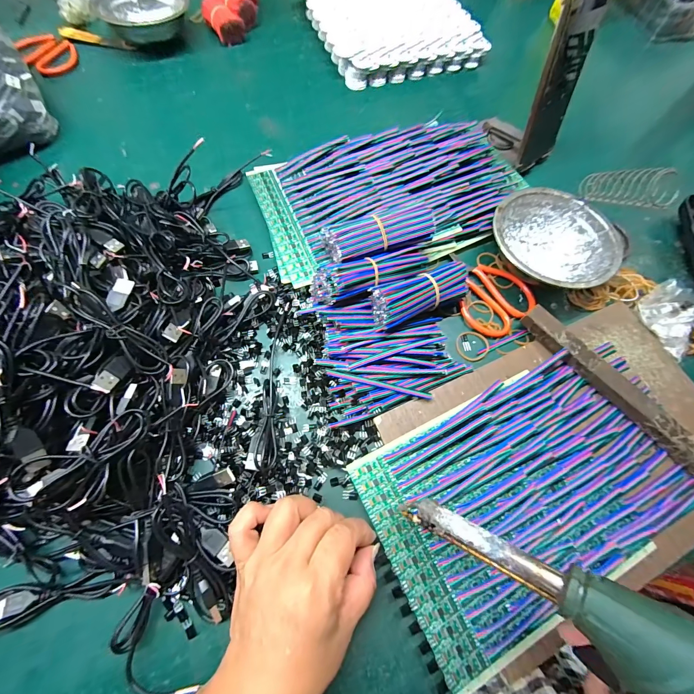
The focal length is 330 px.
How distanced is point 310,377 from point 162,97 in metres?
0.45

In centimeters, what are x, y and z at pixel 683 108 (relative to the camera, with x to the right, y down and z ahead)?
(61.8, -43.8, 60.5)

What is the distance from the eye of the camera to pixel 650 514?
0.882ft

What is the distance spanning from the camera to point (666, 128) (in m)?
0.64

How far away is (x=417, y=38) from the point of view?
48.1 centimetres

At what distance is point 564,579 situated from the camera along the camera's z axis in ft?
0.58

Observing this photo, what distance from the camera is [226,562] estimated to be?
0.23 metres

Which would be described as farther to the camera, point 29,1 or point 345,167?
point 29,1

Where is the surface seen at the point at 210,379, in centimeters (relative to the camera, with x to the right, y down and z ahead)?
(-12.1, 2.9, 29.1)

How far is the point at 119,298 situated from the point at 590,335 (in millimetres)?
436

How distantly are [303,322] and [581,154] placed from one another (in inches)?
35.34

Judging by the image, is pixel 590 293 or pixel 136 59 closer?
pixel 590 293

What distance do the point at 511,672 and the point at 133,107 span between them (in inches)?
27.80

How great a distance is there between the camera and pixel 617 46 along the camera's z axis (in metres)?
0.65

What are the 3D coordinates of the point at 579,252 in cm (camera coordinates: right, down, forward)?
(26.1, -10.6, 37.1)

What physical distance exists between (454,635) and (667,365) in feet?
1.04

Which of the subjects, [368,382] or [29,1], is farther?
[29,1]

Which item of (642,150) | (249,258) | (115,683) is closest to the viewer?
(115,683)

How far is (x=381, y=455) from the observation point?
275 mm

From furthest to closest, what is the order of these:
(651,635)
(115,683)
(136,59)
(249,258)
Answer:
(136,59) → (249,258) → (115,683) → (651,635)

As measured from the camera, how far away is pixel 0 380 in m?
0.21

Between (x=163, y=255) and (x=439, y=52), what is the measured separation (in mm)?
501

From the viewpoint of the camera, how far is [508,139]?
17.53 inches
